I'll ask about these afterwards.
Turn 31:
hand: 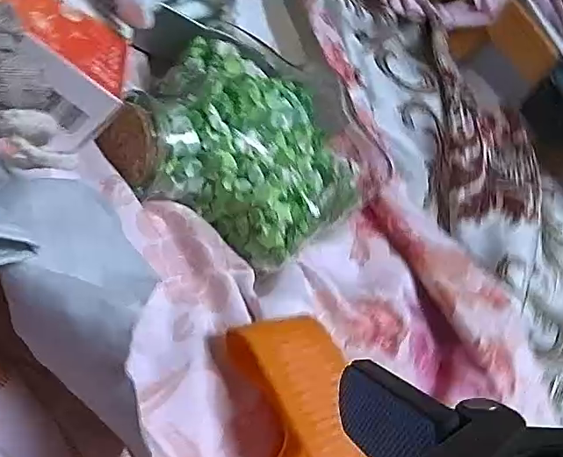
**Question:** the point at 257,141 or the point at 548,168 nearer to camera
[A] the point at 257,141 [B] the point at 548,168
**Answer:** A

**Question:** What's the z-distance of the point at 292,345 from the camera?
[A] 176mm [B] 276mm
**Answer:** B

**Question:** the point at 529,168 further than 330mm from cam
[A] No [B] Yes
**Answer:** B

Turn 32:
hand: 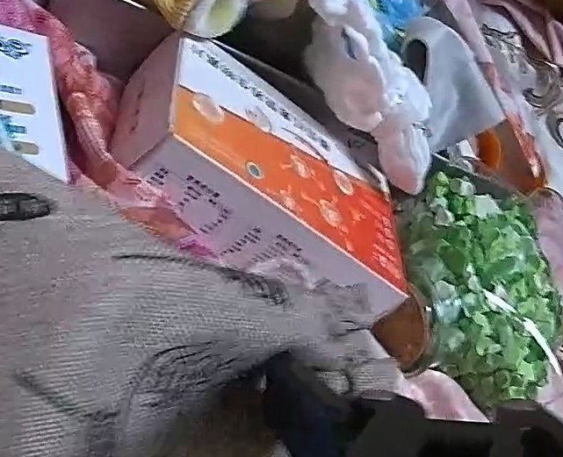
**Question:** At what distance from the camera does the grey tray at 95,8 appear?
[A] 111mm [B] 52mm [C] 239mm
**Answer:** C

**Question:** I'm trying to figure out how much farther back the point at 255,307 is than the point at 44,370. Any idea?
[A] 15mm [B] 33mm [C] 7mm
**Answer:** B

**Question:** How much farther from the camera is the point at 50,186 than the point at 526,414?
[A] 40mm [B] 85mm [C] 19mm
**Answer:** A

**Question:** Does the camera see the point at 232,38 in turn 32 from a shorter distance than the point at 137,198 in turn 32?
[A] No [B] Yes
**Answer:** A

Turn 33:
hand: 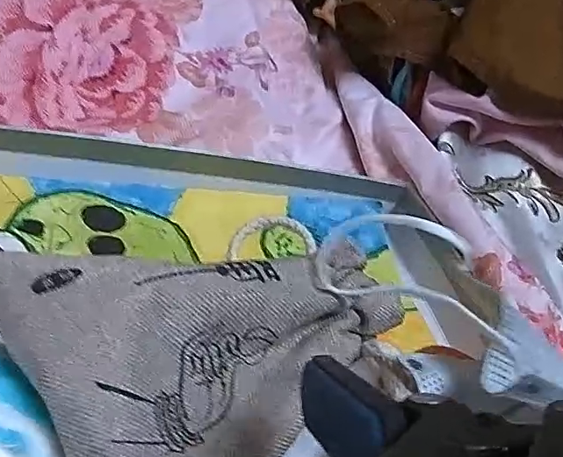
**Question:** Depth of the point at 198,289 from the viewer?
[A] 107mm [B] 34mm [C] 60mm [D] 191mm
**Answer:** D

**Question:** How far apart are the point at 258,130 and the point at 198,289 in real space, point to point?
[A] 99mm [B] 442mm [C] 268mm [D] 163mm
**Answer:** C

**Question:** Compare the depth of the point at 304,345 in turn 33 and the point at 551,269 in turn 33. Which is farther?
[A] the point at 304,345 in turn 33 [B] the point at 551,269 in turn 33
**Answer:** B

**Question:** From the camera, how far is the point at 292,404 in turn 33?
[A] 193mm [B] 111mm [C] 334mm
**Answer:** A

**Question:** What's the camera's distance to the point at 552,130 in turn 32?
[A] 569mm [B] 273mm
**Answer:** A

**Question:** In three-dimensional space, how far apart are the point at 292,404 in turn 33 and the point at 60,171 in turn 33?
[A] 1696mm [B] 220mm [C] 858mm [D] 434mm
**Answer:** B

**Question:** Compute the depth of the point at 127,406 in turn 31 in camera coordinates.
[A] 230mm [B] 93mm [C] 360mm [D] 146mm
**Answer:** D

